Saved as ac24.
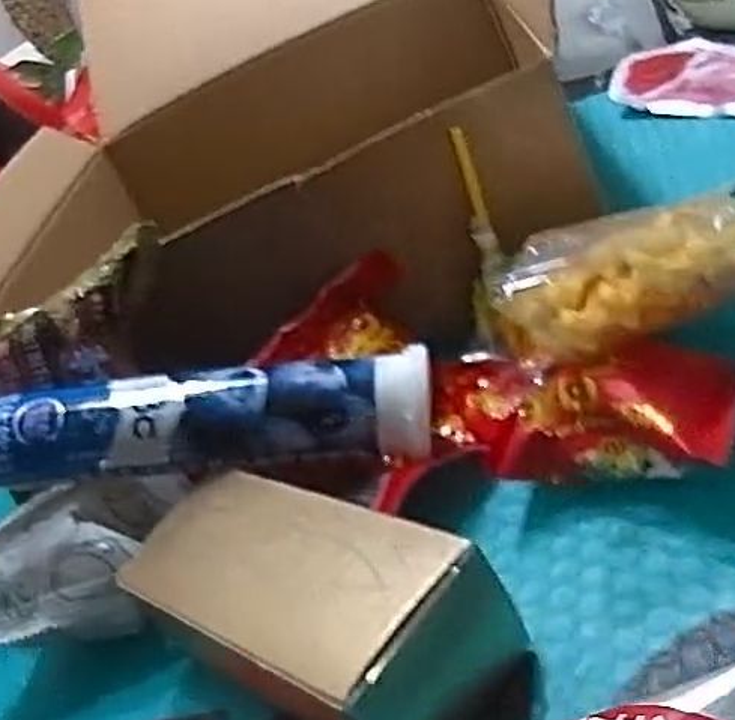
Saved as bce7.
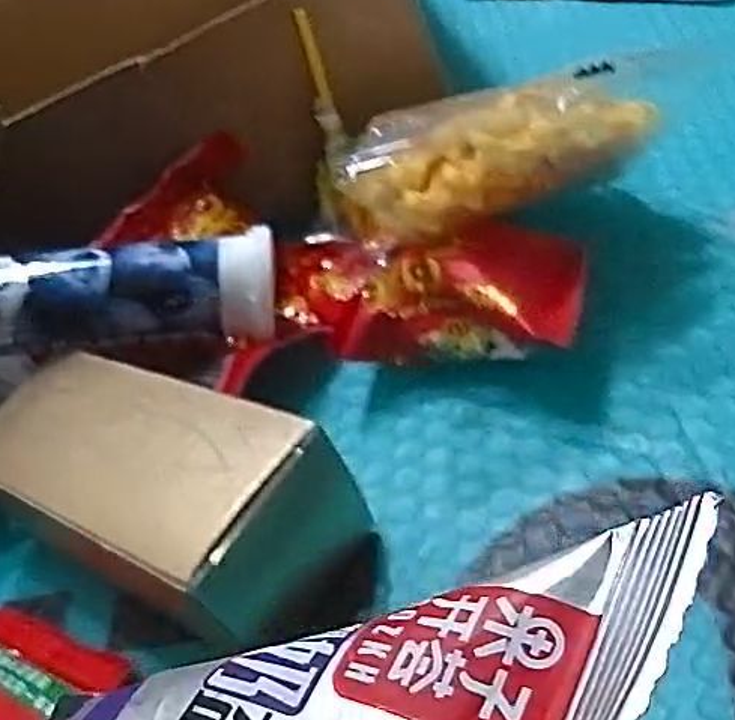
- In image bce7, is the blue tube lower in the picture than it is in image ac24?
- No
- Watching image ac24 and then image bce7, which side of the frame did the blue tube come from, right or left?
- Right
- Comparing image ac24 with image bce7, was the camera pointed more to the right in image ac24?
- No
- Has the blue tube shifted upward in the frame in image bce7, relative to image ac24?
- Yes
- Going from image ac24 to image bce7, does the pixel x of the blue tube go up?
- No
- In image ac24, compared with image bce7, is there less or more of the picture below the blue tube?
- Less
